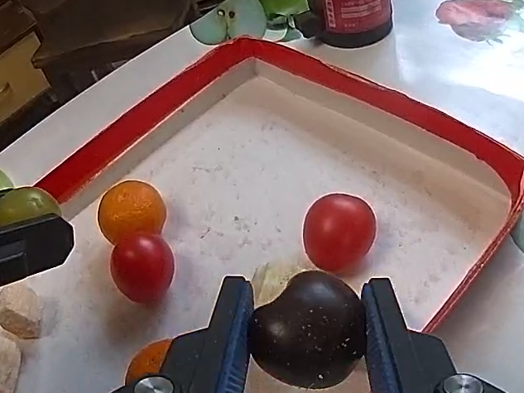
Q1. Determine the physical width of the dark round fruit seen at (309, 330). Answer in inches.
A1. approx. 1.1 in

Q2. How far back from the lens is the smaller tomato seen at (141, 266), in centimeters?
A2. approx. 21.4 cm

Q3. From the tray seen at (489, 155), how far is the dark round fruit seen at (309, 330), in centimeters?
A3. approx. 15.2 cm

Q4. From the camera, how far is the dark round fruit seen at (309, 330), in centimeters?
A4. approx. 10.9 cm

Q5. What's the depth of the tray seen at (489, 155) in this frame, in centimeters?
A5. approx. 22.8 cm

